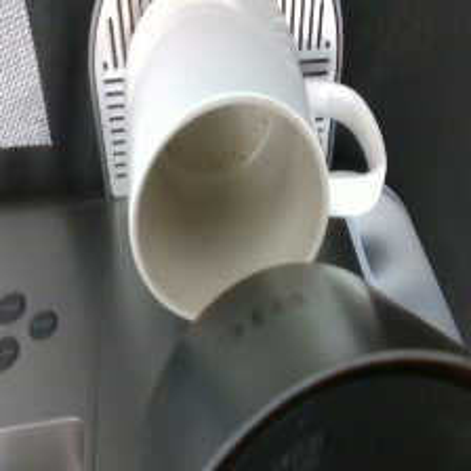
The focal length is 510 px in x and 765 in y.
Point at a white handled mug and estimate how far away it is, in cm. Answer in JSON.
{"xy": [232, 179], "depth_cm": 32.5}
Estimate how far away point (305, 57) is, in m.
0.312
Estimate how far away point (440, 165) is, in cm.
39.2
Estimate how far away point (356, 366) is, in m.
0.094
